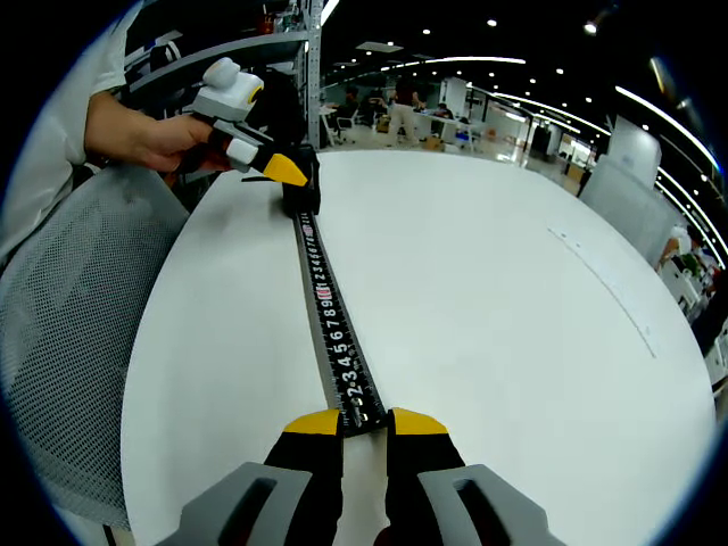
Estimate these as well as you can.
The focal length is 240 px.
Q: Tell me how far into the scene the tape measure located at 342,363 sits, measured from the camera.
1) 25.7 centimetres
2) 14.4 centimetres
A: 2)
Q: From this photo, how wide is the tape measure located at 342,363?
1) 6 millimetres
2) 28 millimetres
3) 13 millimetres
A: 2)
